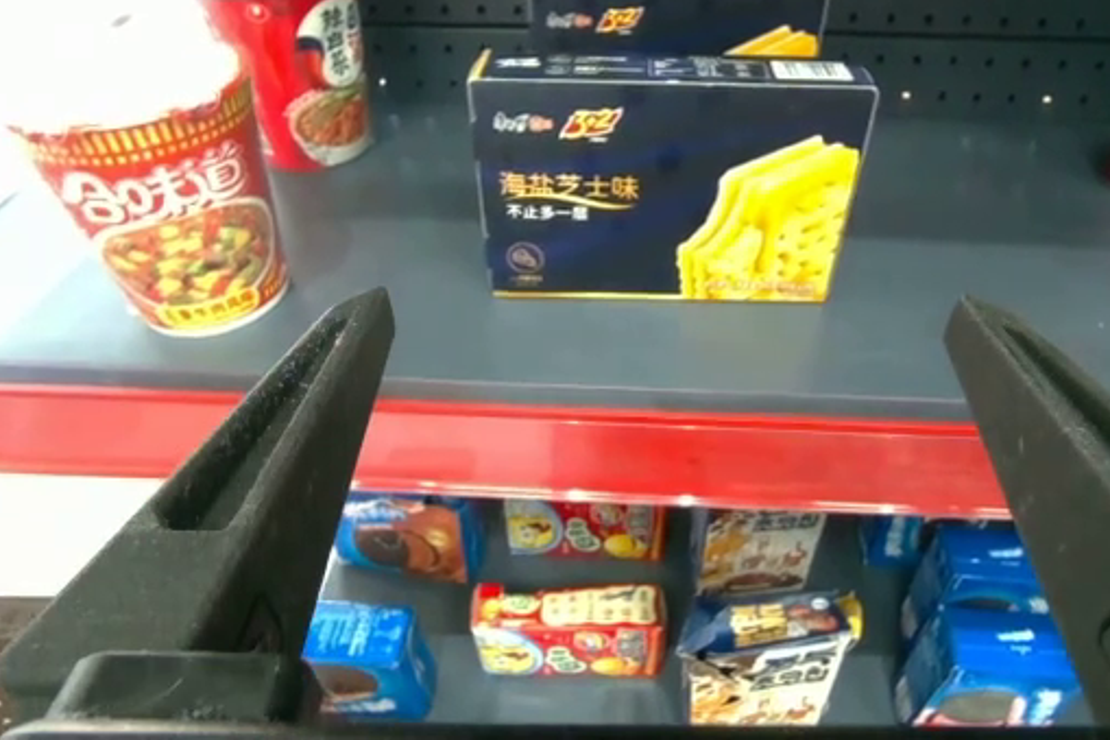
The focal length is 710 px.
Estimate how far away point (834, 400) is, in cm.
28.4
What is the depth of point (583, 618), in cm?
56.9
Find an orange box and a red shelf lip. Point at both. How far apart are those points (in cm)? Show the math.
Orange box: pixel (581, 629), depth ~ 56.7 cm
Red shelf lip: pixel (727, 459), depth ~ 29.1 cm
Offset in the image plane ~ 18.9 cm
Depth offset = 56.7 - 29.1 = 27.6 cm
Straight-line distance = sqrt(offset in the image plane**2 + depth offset**2) = sqrt(18.9**2 + 27.6**2) = 33.5 cm
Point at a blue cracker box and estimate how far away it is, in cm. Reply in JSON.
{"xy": [367, 655], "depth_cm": 53.1}
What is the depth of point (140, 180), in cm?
25.8
